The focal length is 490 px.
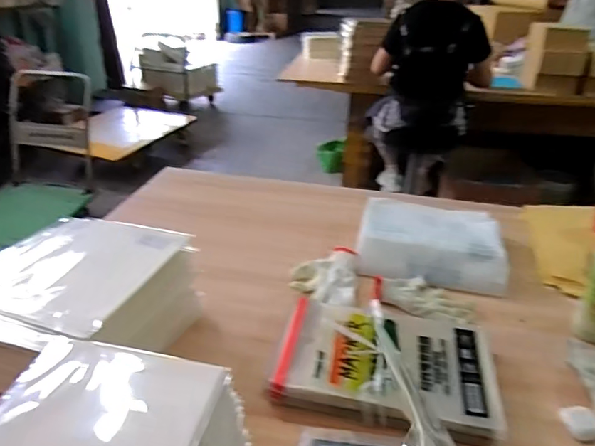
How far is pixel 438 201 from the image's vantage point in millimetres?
1424

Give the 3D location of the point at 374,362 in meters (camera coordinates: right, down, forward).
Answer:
(0.117, 0.216, 0.758)

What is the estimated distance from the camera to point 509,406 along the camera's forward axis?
2.437 feet

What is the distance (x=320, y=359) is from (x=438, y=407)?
18.2cm

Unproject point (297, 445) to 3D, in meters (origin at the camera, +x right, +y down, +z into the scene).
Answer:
(0.000, 0.307, 0.671)

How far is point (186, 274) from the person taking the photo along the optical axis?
81.9cm

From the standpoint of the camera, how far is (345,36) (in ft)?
8.58

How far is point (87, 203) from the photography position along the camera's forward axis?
2.72 m

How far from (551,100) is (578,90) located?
0.33 meters

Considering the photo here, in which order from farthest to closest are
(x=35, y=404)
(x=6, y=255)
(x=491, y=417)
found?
1. (x=6, y=255)
2. (x=491, y=417)
3. (x=35, y=404)

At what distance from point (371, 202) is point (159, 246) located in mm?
620

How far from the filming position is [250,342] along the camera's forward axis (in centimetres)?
88.3

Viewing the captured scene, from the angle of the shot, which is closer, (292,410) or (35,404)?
(35,404)

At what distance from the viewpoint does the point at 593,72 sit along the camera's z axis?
2.43 metres

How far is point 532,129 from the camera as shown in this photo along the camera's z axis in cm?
236.8

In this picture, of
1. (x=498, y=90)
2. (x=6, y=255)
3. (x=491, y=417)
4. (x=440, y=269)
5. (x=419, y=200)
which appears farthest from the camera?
(x=498, y=90)

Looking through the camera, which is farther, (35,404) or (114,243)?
(114,243)

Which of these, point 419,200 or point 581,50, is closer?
point 419,200

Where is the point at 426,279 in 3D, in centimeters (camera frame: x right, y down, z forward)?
(26.2, 11.5, 100.5)

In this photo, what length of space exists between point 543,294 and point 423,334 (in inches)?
13.40

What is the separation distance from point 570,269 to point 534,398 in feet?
1.43

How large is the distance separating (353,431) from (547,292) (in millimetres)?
573

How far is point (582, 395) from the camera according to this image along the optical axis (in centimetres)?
77.1
